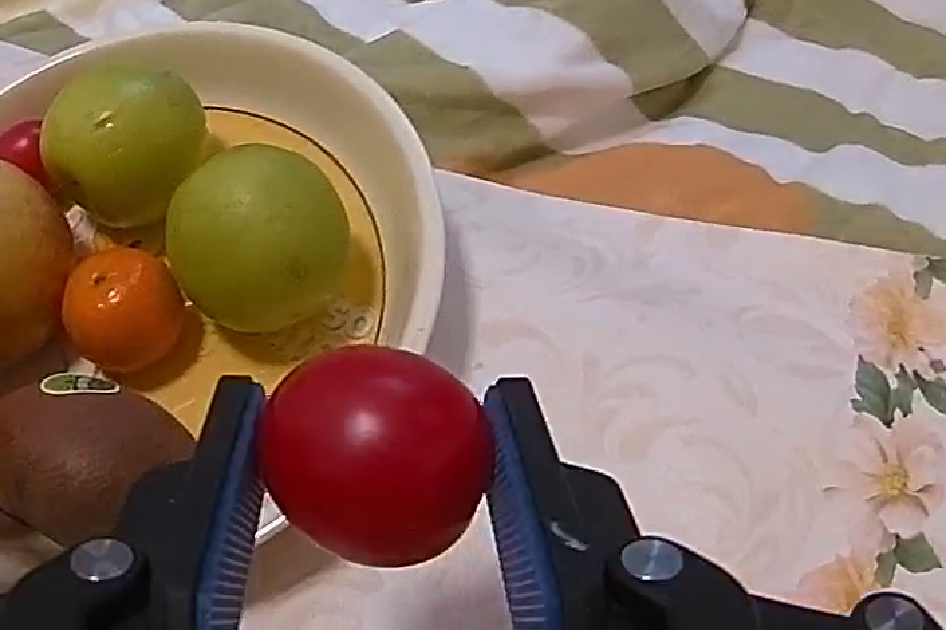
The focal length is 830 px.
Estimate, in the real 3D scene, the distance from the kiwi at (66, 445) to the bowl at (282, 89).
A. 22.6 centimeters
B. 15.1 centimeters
B
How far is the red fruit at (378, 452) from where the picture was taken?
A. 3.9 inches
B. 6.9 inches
A
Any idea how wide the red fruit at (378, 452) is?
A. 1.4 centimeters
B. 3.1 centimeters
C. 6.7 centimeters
B
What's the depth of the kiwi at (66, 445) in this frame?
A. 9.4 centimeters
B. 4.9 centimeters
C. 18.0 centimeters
C
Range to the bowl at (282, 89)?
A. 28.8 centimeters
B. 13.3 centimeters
A
